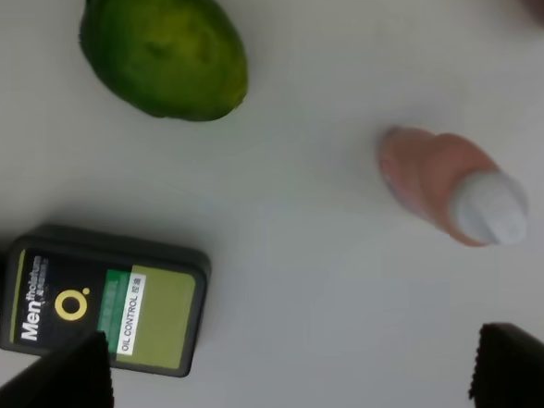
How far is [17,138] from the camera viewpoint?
32.0cm

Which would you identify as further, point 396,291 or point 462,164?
point 396,291

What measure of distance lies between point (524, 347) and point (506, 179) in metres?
0.14

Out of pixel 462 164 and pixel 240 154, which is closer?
pixel 462 164

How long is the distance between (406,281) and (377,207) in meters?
0.05

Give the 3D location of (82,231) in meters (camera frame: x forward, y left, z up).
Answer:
(0.328, 0.110, -0.016)

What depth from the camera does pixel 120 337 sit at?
0.30 meters

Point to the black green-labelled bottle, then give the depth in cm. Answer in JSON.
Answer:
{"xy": [105, 300], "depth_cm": 30.1}

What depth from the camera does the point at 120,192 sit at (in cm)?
32.7

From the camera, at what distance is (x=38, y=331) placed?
0.995ft

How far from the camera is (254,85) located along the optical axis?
0.32 m

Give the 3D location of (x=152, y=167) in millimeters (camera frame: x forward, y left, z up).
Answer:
(325, 69, 21)

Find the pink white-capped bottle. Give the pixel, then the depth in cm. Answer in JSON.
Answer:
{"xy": [448, 191], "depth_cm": 22.9}

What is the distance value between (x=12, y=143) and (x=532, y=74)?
29.6 cm

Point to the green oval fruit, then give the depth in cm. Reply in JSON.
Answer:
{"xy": [163, 48], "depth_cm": 25.6}

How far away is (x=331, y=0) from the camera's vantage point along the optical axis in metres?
0.31

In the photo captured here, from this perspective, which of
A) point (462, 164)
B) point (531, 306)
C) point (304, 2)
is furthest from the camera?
point (531, 306)

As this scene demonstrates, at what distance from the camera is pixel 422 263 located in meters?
0.34

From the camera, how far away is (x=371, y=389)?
1.163 feet

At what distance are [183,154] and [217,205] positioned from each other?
36mm
